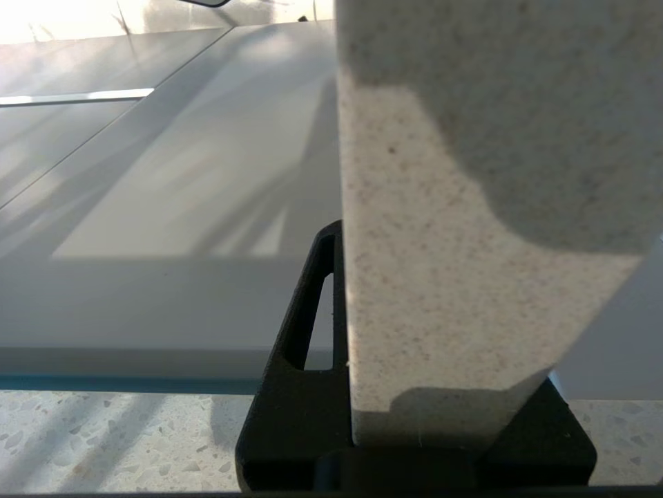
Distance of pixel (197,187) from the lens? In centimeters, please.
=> 29.4 cm
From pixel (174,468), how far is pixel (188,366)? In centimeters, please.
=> 5.7 cm
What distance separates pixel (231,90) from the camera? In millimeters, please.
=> 461 mm
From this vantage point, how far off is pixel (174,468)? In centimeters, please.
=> 11.9 cm
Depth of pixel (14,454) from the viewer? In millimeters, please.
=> 126 mm
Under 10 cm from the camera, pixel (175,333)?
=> No
